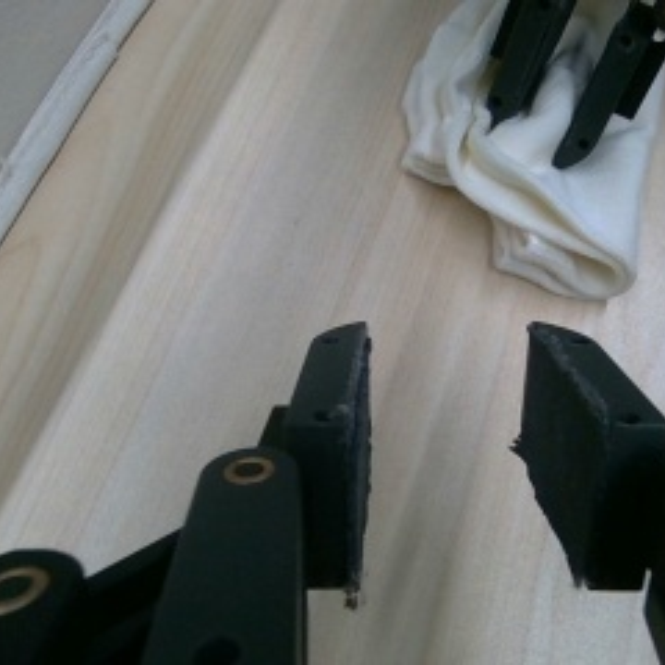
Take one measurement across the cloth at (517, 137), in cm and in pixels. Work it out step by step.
Actual span ≈ 7.0 cm
Endpoints: (408, 121), (646, 157)
Apparent span = √((646 − 408)² + (157 − 121)²) = 241 px
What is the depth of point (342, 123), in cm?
18.2
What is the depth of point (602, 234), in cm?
15.4
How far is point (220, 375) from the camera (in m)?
0.155
